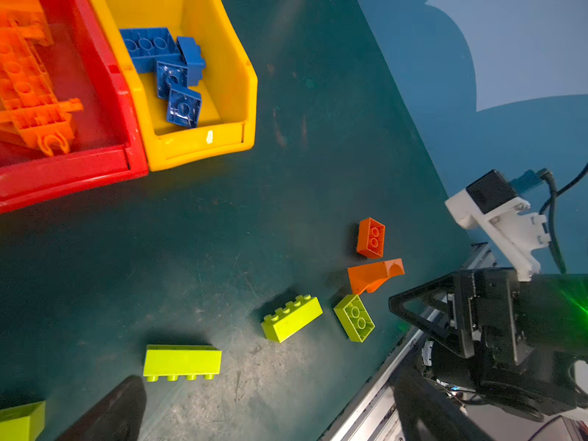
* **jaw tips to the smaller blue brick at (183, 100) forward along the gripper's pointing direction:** 22.6 cm
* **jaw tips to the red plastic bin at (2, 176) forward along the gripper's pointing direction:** 10.9 cm
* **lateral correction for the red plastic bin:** Left
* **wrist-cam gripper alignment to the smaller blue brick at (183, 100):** Left by 8.1 cm and up by 9.3 cm
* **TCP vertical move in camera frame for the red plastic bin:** Up
